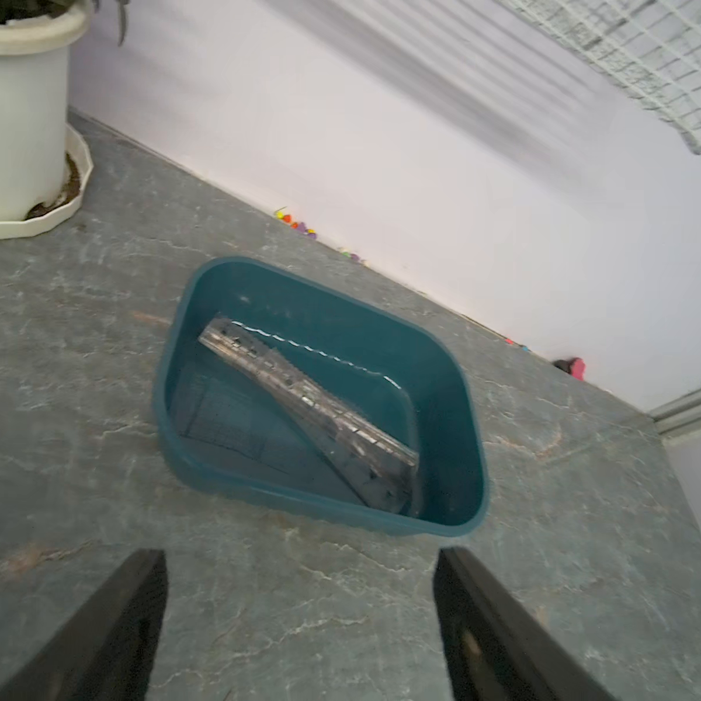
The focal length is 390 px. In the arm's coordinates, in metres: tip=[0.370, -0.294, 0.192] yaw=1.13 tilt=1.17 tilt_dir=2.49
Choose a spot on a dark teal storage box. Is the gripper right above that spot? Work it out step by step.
Dark teal storage box: at (472, 423)
Where the gripper would land: (158, 624)
Offset right in the image ~ 0.208 m
Offset up in the image ~ 0.127 m
Image right, in the arm's axes = (cos(yaw), sin(yaw)) = (cos(1.13), sin(1.13)) = (0.427, 0.904)
Image up, in the arm's axes = (-sin(yaw), cos(yaw)) = (-0.904, 0.427)
Move = offset right * image right + offset up * image up = 0.208 * (0.427, 0.904) + 0.127 * (-0.904, 0.427) = (-0.026, 0.242) m
Target = tip + move = (0.370, -0.294) + (-0.026, 0.242) = (0.344, -0.052) m
Distance to move = sqrt((-0.026)**2 + 0.242**2) = 0.243 m
Lined up (within 0.02 m)? 0.243 >= 0.02, so no
